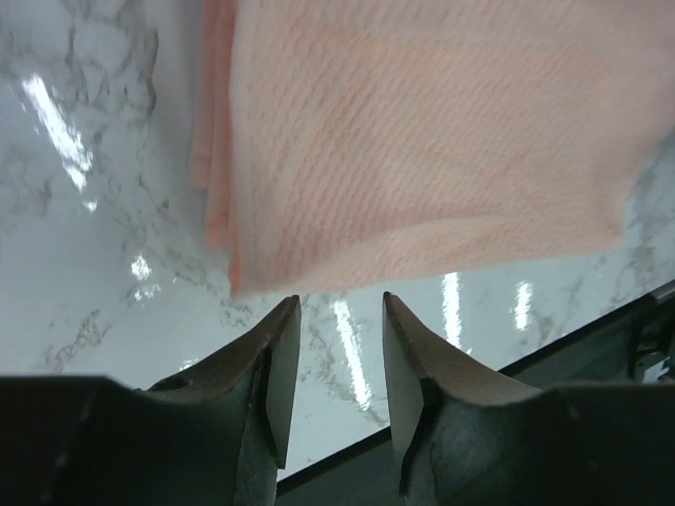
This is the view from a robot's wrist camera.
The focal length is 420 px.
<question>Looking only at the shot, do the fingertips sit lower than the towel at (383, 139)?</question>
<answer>yes</answer>
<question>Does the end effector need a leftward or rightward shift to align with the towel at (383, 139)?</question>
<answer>right</answer>
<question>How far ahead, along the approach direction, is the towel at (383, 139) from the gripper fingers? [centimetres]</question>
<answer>approximately 6 cm</answer>
